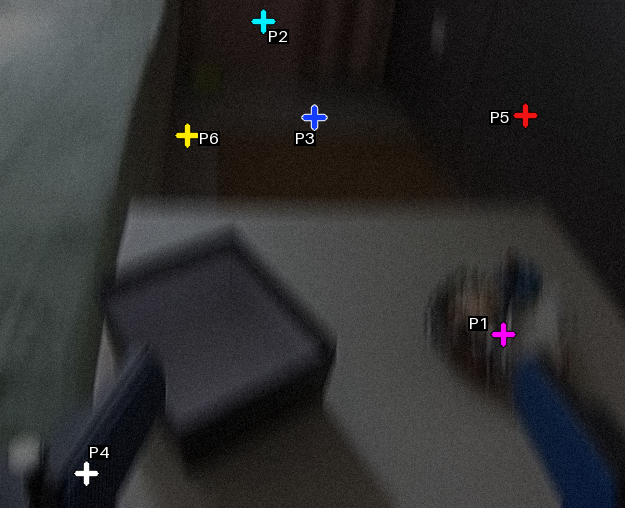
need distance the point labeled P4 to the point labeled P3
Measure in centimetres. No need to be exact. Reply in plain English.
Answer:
157 centimetres or so.
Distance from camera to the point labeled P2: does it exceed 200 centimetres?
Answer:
no
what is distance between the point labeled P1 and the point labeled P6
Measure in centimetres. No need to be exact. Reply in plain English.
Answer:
About 126 centimetres, straight-line.
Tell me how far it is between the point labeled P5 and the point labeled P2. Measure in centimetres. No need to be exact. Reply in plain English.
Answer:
It comes to 99 centimetres.
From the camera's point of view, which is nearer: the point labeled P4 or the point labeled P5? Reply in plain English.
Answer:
Closer: the point labeled P4
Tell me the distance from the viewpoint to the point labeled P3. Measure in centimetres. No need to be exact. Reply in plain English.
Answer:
It's about 155 centimetres away.
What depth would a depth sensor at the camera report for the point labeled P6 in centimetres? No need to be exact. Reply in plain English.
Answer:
138 centimetres, roughly.
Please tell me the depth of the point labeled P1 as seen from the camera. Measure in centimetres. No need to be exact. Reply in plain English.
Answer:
Around 32 centimetres.
